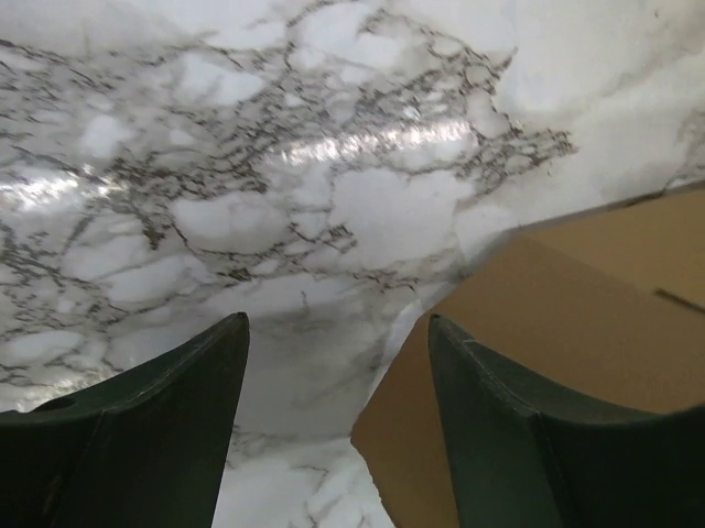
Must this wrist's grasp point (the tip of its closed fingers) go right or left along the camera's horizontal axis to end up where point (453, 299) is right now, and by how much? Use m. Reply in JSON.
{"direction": "right", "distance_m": 0.049}

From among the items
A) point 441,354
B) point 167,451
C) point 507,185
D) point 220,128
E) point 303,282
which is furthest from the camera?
point 507,185

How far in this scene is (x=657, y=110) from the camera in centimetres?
22.4

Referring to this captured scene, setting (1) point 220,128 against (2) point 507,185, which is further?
(2) point 507,185

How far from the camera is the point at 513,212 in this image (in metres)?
0.203

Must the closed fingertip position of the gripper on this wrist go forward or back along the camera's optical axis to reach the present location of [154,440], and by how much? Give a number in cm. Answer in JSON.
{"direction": "back", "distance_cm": 6.8}

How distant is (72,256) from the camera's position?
0.141 metres

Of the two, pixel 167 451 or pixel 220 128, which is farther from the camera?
pixel 220 128

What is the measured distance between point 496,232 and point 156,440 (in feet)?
0.544

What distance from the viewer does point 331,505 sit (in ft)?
0.647

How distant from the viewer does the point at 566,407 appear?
0.070m

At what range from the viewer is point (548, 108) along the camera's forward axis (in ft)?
0.651

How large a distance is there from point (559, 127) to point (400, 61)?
87 mm

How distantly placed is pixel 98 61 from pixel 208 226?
0.199 ft

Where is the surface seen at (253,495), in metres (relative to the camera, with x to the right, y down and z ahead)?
(-0.043, 0.096, 0.182)

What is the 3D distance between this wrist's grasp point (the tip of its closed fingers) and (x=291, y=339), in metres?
0.034

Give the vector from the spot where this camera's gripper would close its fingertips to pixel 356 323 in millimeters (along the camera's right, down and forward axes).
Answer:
(7, 5, 35)

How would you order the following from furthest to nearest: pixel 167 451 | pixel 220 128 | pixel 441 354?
pixel 220 128 > pixel 441 354 > pixel 167 451

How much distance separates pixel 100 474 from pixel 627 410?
0.084 meters

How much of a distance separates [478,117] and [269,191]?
0.097 metres

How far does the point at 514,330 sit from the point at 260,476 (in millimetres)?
121

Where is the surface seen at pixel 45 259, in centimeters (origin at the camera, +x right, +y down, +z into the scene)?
(-10.0, -0.3, 13.8)

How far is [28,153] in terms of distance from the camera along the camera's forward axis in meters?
0.131

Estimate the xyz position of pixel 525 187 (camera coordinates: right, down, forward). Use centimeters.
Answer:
(8.0, -3.9, 20.2)

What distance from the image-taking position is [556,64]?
0.196 meters

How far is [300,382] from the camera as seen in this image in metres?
0.180

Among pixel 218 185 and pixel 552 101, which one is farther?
pixel 552 101
